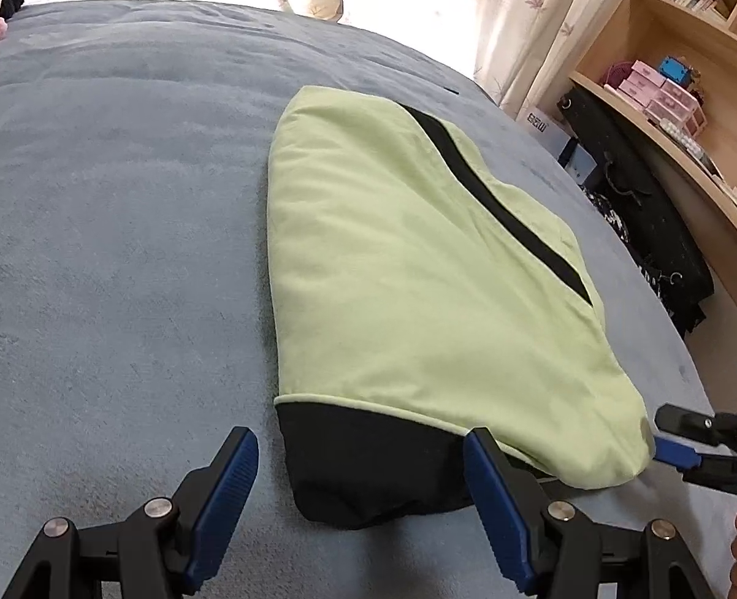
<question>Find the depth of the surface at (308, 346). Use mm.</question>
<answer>Roughly 158 millimetres from the viewpoint.</answer>
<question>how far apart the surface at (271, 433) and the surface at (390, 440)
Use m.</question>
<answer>Straight line: 0.053 metres.</answer>
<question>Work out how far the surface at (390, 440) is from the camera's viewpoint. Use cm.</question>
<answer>About 13.4 centimetres.</answer>
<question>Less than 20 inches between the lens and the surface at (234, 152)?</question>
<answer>yes</answer>
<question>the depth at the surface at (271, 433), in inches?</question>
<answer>Roughly 5.9 inches from the viewpoint.</answer>
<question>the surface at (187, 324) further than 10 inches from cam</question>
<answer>no</answer>
